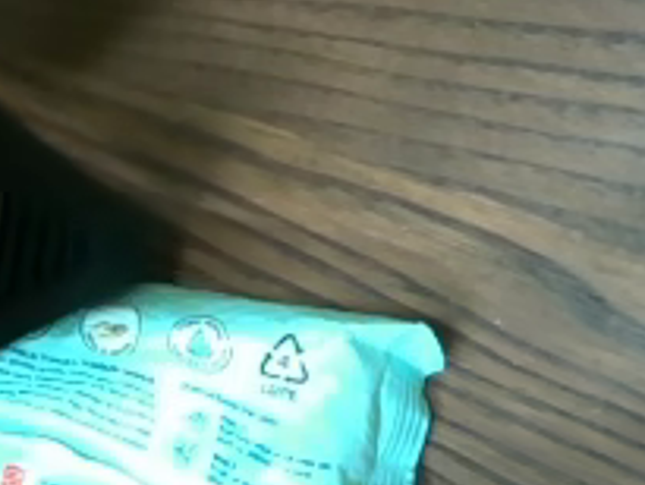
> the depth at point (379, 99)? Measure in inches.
about 8.1 inches
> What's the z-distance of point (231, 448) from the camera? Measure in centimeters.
about 18.5 centimeters
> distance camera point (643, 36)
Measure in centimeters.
about 18.4 centimeters
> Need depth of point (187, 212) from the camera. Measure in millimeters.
about 225 millimeters
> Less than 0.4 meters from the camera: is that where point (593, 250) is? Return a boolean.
true
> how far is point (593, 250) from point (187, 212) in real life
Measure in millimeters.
about 88 millimeters
